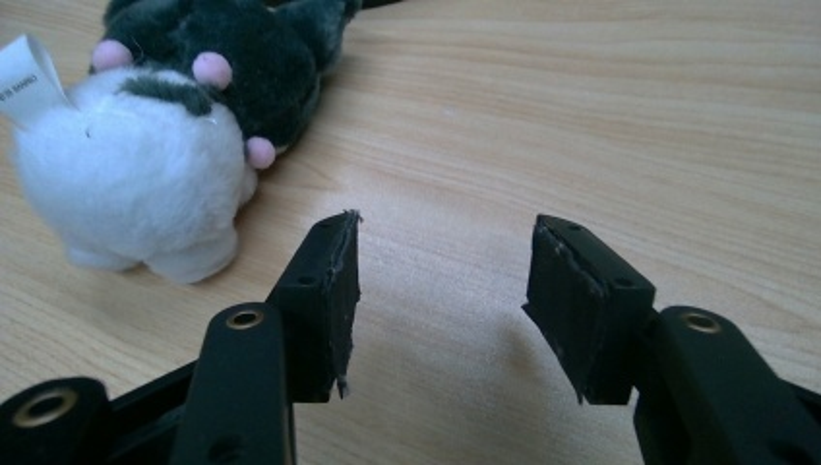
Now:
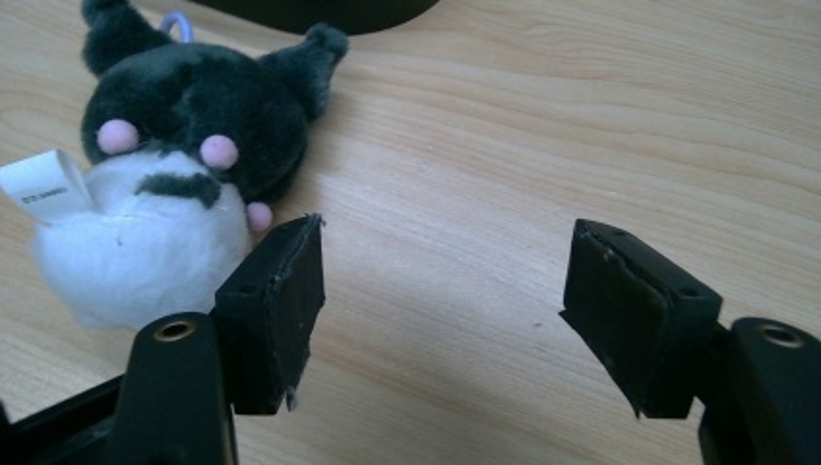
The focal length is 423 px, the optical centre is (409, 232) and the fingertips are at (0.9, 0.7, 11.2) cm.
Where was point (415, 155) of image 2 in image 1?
[436, 103]
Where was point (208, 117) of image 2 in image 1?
[203, 40]
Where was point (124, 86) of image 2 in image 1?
[125, 17]
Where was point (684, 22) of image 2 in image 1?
out of view
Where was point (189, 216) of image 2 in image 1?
[169, 117]
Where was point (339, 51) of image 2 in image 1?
[351, 2]
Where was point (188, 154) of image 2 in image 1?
[182, 72]
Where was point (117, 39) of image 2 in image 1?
out of view
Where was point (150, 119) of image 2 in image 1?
[145, 41]
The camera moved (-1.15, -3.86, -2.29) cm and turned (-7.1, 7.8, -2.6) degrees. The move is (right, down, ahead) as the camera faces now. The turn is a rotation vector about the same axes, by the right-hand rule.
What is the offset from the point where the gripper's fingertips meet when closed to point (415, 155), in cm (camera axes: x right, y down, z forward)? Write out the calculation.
In image 1: (436, 103)
Lens distortion: small
Corrected for the turn = (436, 103) rotated by (7.1, -7.8, 2.6) degrees = (386, 43)
Shift in y = 43 - 155 = -112 px
Pixels from centre = 43 - 232 = -189 px
Depth = (focal length * move down - pixels from centre * move ahead) / shift = (423 * (-3.86) - (-189) * (-2.29)) / (-112) = (-1632.78 - 432.81) / (-112) = -2065.59 / (-112) = 18.4 cm
Right of the camera = (x - centre x) * depth / focal length = (415 - 409) * 18.4 / 423 = 0.3 cm
Down from the camera = (y - centre y) * depth / focal length = (155 - 232) * 18.4 / 423 = -3.3 cm
From the fingertips = (right, down, depth) - fingertips = (0.3, -3.3, 18.4) - (0.9, 0.7, 11.2) = (-0.6, -4.0, 7.2) cm
Between the fingers? no
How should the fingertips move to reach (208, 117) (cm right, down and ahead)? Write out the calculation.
In image 1: (203, 40)
Lens distortion: small
Corrected for the turn = (203, 40) rotated by (7.1, -7.8, 2.6) degrees = (119, -60)
Shift in y = -60 - 117 = -177 px
Pixels from centre = -60 - 232 = -292 px
Depth = (focal length * move down - pixels from centre * move ahead) / shift = (423 * (-3.86) - (-292) * (-2.29)) / (-177) = (-1632.78 - 668.68) / (-177) = -2301.46 / (-177) = 13.0 cm
Right of the camera = (x - centre x) * depth / focal length = (208 - 409) * 13.0 / 423 = -6.2 cm
Down from the camera = (y - centre y) * depth / focal length = (117 - 232) * 13.0 / 423 = -3.5 cm
From the fingertips = (right, down, depth) - fingertips = (-6.2, -3.5, 13.0) - (0.9, 0.7, 11.2) = (-7.1, -4.2, 1.8) cm
Between the fingers? no
